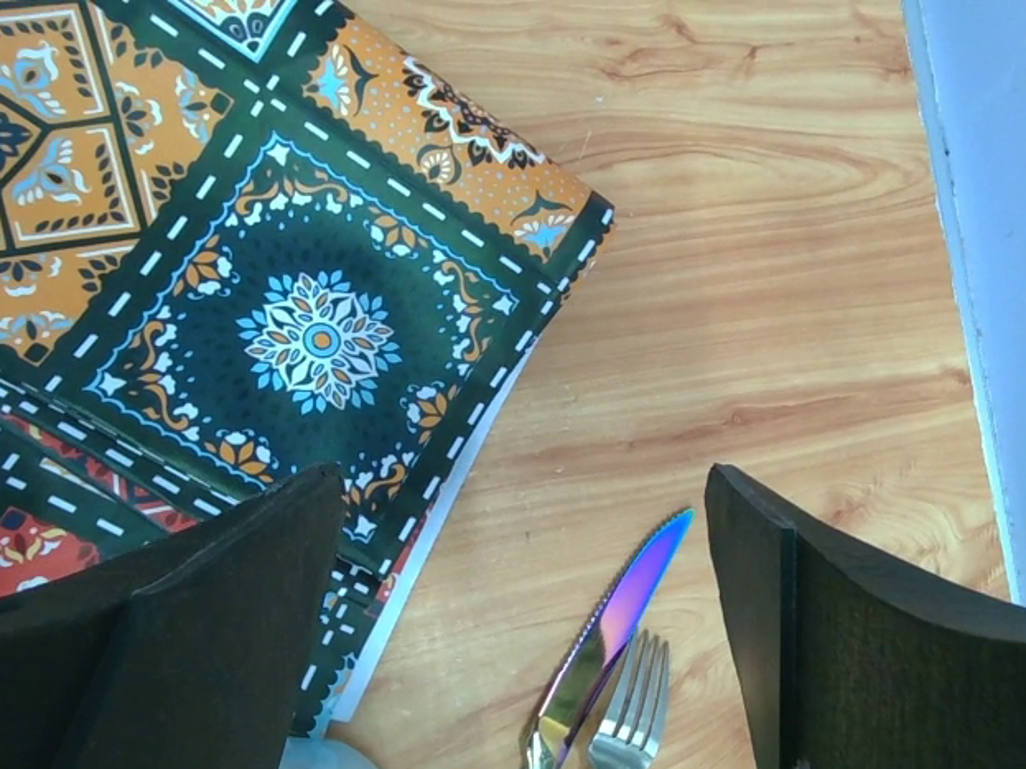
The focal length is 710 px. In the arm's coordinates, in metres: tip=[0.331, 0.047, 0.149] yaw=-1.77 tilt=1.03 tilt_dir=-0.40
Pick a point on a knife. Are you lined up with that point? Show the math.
Knife: at (578, 682)
Spot straight below the gripper: (438, 483)
Offset right in the picture ≈ 0.063 m
Offset up in the picture ≈ -0.079 m
Picture right, in the arm's axes = (cos(yaw), sin(yaw)) = (cos(-1.77), sin(-1.77)) = (-0.198, -0.980)
Picture up, in the arm's axes = (-sin(yaw), cos(yaw)) = (0.980, -0.198)
Move = offset right · picture right + offset up · picture up = 0.063 · (-0.198, -0.980) + (-0.079) · (0.980, -0.198) = (-0.090, -0.046) m
Goal = tip + move = (0.331, 0.047) + (-0.090, -0.046) = (0.241, 0.001) m
Distance to move = √((-0.090)² + (-0.046)²) = 0.101 m
Lined up (within 0.02 m)? 0.101 ≥ 0.02, so no
